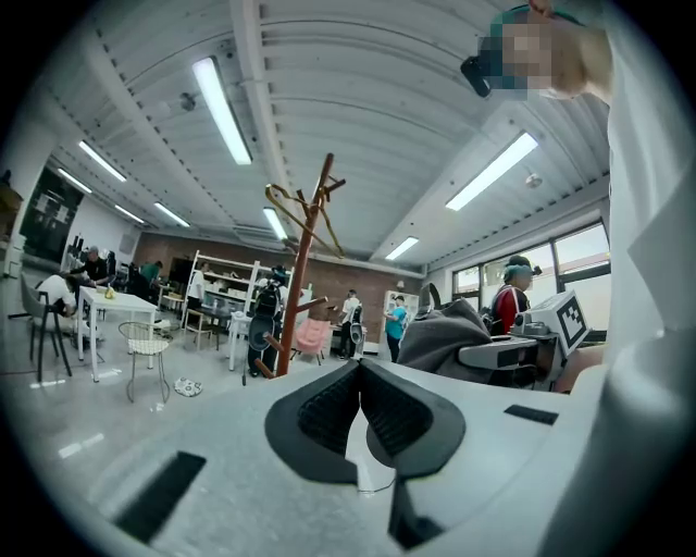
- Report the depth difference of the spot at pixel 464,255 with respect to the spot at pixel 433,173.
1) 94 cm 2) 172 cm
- 2)
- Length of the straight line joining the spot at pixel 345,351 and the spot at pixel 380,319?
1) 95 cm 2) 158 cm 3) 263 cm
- 2)
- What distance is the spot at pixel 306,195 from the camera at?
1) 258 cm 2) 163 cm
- 1)
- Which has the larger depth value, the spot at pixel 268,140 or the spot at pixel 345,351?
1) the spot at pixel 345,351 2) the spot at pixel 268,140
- 1)
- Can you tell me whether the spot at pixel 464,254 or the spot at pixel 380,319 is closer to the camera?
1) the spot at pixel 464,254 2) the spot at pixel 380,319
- 1)
